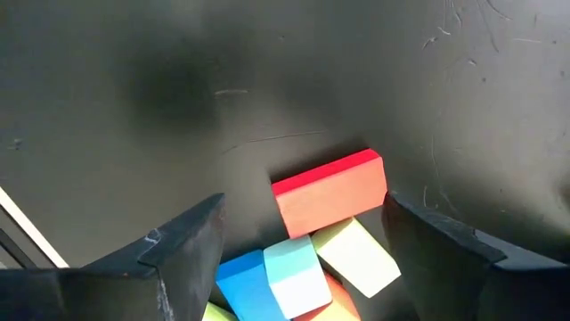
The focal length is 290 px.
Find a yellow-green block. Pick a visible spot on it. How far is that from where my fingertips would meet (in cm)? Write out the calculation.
Where the fingertips would meet: pixel (313, 210), depth ≈ 10.9 cm
Yellow-green block: pixel (345, 244), depth ≈ 17.2 cm
Ahead = object depth − fingertip depth = 17.2 − 10.9 = 6.3 cm
Right of the fingertips ≈ 2.5 cm
Down from the fingertips ≈ 3.1 cm
Straight-line distance = √(ahead² + right² + down²) = √(6.3² + 2.5² + 3.1²) = 7.5 cm
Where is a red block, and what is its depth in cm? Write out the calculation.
Position in the image: (321, 196)
Edge pixels: (281, 212), (384, 174)
Apparent size = √((384 − 281)² + (212 − 174)²) = 110 px
True size ≈ 5.8 cm
Depth = focal length × true size ÷ apparent size = 290 × 5.8 ÷ 110 = 15.3 cm
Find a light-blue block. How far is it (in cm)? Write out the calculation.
Position in the image: (296, 275)
Edge pixels: (270, 286), (321, 266)
Apparent size = √((321 − 270)² + (286 − 266)²) = 55 px
True size ≈ 2.9 cm
Depth = focal length × true size ÷ apparent size = 290 × 2.9 ÷ 55 = 15.3 cm
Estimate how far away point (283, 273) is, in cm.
15.9
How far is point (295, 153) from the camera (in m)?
0.161
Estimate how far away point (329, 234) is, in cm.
17.1
